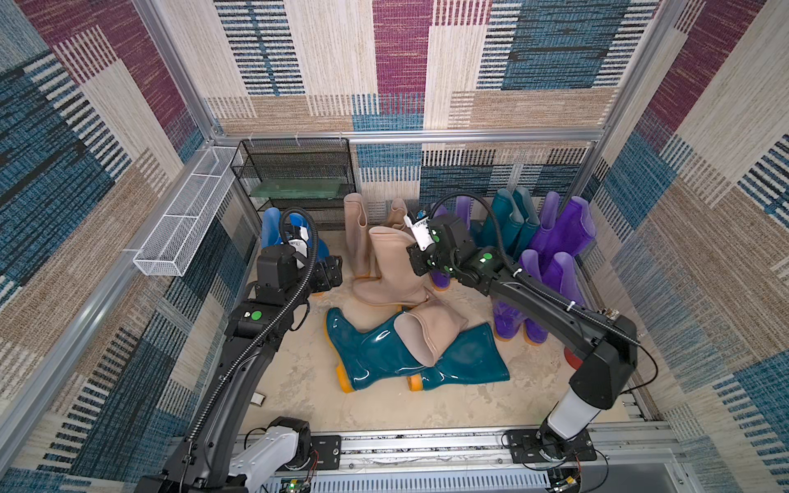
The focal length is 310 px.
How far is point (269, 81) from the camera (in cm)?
83.8
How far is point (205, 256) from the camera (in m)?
0.92
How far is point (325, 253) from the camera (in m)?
1.16
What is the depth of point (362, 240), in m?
0.91
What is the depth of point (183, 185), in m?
0.79
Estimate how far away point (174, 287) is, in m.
0.80
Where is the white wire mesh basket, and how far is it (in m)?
(168, 248), 0.719 m
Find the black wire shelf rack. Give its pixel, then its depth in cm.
(317, 178), 111.2 cm
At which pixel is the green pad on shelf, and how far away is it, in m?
(266, 188), 0.997 m
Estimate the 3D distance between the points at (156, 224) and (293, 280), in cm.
40.4
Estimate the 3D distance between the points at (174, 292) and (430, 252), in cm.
65.7
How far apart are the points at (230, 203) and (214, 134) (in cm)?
23.2
